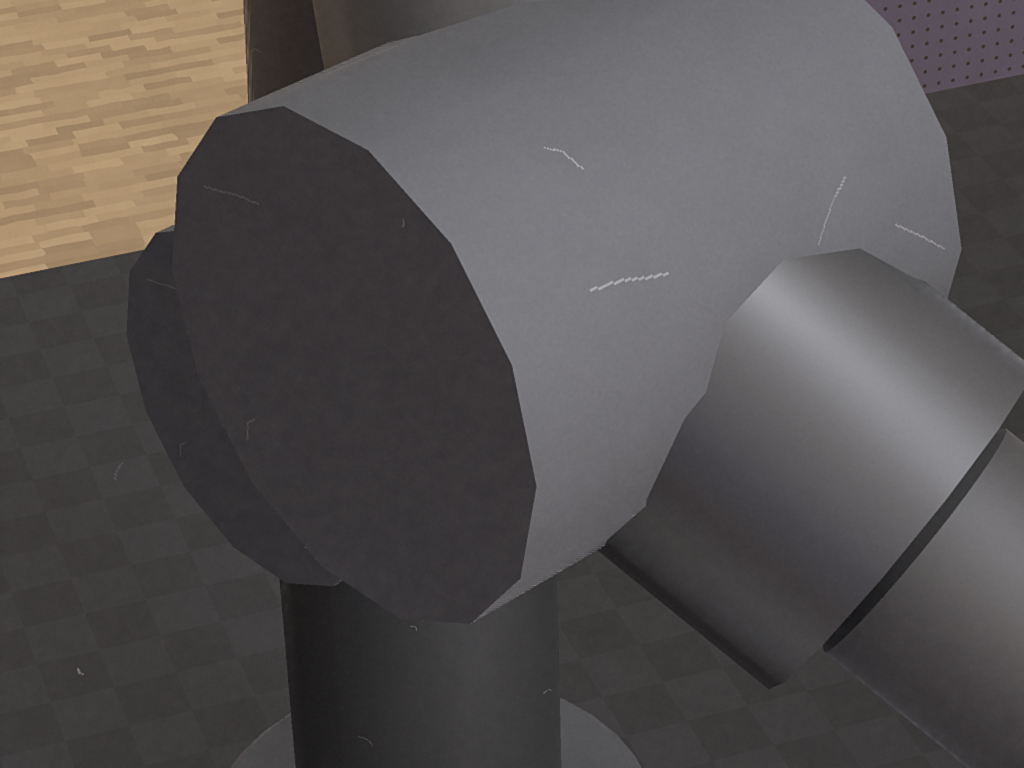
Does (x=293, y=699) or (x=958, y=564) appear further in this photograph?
(x=293, y=699)

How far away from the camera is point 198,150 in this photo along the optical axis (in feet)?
1.584

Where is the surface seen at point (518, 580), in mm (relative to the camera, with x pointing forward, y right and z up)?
(463, 1, -30)

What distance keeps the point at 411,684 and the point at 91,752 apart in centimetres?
17.1

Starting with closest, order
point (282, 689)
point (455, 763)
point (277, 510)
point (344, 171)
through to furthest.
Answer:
point (344, 171) → point (277, 510) → point (455, 763) → point (282, 689)

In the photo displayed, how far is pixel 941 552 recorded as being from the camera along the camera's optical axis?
18.73 inches

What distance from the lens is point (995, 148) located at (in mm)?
1137

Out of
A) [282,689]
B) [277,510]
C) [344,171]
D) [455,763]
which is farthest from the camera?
[282,689]

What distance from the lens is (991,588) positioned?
18.71 inches

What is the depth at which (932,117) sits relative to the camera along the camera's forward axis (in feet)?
1.617

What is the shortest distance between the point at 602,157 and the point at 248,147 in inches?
2.19

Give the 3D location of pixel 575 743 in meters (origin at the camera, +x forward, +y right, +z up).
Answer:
(0.808, 0.017, -0.095)

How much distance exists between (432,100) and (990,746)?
0.135 metres

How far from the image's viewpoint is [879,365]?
471 millimetres

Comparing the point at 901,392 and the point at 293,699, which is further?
the point at 293,699

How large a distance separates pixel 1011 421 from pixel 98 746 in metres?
0.317

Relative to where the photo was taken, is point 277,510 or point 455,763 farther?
point 455,763

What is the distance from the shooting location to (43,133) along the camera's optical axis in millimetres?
3086

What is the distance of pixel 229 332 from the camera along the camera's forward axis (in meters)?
0.498

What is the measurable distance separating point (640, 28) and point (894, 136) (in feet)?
0.148

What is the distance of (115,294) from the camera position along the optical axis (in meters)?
1.067

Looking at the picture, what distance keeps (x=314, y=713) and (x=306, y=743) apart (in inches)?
0.50

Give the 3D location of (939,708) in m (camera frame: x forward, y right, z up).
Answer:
(0.484, 0.067, -0.051)
